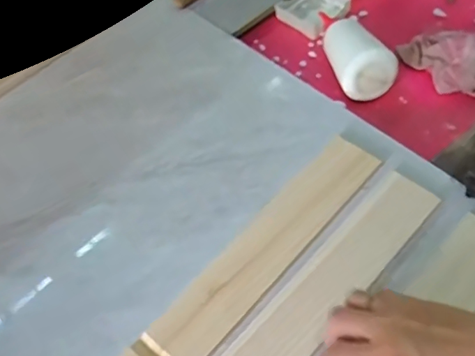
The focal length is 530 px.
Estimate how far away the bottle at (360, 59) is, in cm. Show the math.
Edge pixels: (326, 29), (387, 90)
True size: about 10.3 cm
Size in the image = sqrt((387 - 326)^2 + (90 - 29)^2) = 86 px
Distance = focal length * true size / size in the image = 530 * 10.3 / 86 = 63.5 cm
